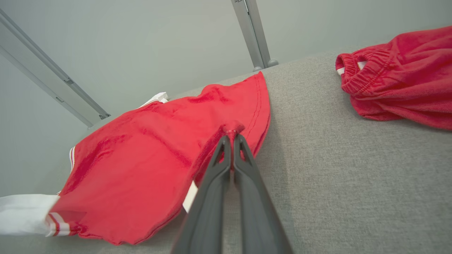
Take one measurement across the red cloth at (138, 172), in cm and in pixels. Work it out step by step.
Real size ≈ 32.1 cm
Endpoints: (54, 229), (266, 88)
Size in pixels = √((266 - 54)² + (229 - 88)²) = 255 px
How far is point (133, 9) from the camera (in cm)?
59.3
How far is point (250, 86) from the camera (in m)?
0.301
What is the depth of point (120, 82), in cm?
84.1
